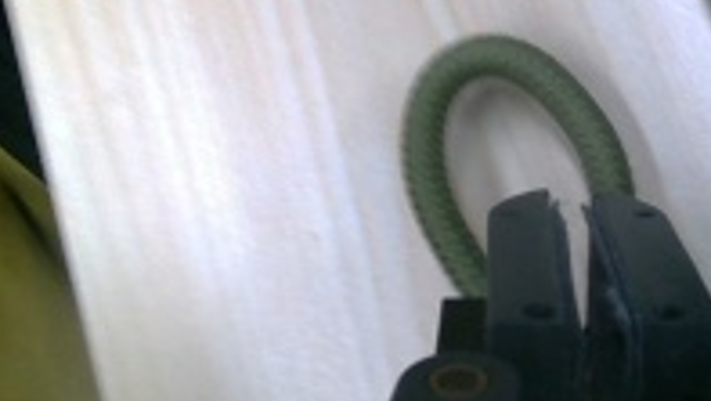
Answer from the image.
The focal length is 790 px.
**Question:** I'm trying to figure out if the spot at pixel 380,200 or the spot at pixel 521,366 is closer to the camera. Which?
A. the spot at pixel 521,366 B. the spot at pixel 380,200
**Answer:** A.

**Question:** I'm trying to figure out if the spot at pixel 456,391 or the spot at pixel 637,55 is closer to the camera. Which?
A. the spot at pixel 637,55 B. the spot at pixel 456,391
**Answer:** B.

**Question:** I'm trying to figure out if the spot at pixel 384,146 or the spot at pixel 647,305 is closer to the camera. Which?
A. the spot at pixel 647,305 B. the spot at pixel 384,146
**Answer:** A.

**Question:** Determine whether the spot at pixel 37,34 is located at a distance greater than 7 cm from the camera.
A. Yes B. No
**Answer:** A.

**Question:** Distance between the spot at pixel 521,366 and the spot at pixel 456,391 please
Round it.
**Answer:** 1 cm

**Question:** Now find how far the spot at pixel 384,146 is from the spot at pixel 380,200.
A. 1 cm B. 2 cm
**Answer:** A.

